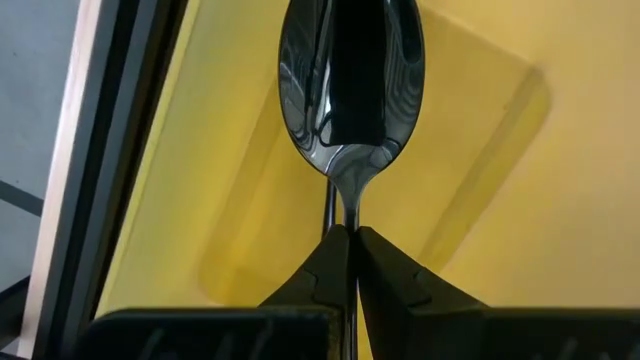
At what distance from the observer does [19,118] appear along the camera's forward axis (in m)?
1.033

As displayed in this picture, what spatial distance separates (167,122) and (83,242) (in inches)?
2.67

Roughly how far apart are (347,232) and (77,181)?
0.117 meters

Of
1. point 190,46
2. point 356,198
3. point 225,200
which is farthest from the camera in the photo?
point 225,200

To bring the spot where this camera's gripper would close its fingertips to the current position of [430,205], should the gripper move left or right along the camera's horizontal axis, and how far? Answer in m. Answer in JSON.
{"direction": "right", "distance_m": 0.038}

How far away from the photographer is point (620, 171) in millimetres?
135

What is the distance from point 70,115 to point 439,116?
15.9cm

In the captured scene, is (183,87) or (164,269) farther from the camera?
(164,269)

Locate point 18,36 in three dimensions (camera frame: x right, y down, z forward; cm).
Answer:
(-90.3, -43.5, 95.5)

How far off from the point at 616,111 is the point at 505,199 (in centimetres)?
5.3

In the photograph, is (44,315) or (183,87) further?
(44,315)

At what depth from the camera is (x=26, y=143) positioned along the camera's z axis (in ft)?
3.472

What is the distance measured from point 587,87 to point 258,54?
0.131m

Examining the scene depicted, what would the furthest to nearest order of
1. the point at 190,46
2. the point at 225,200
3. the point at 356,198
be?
the point at 225,200
the point at 190,46
the point at 356,198

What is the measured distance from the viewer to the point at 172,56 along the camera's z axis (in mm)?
131

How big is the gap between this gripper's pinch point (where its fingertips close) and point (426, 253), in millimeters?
60

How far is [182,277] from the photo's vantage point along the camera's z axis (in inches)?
6.50

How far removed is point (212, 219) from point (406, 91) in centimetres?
10.7

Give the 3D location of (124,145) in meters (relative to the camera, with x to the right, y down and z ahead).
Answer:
(-0.081, -0.015, 0.131)

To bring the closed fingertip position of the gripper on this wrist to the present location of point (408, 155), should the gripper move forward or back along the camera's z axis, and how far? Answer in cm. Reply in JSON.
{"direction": "forward", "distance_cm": 3.0}

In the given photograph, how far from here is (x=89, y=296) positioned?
156 millimetres

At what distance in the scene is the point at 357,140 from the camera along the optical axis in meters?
0.100

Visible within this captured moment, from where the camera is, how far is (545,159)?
0.136 meters

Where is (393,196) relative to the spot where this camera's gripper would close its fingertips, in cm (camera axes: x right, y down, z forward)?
(2.1, -1.3, 3.6)

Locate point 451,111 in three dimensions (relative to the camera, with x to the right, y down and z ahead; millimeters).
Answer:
(53, -29, 132)

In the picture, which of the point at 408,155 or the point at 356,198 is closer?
the point at 356,198

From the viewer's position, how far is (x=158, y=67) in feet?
0.419
